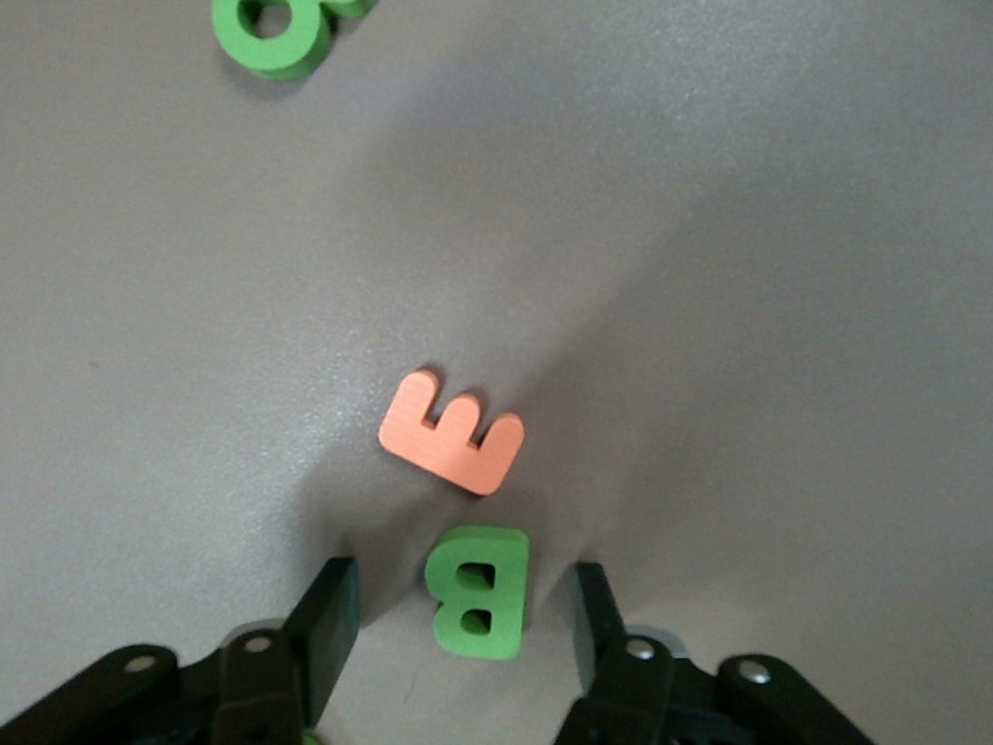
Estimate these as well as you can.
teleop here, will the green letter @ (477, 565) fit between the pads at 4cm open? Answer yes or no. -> yes
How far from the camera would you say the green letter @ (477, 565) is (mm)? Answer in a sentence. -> The green letter @ (477, 565) lies at roughly 152mm from the camera.
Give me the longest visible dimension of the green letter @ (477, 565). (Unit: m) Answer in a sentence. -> The longest visible dimension of the green letter @ (477, 565) is 0.033m.
